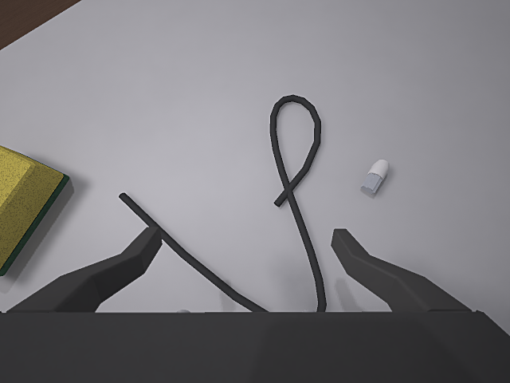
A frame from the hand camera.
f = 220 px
Query: How far are the pincers' tips from point <249, 108>, in centimetres? Number only.
Result: 16.3
Query: how much do we shift the wrist sideways to center the fingers on the plug
In centimetres, please.
Result: right by 11.6
Query: Relative distance to fingertips: is point <30, 234> or point <463, 94> closer?
Result: point <30, 234>
Query: What forward distance along the gripper's pointing direction separates the fingertips from the plug, in centimetres? Number only.
Result: 8.8
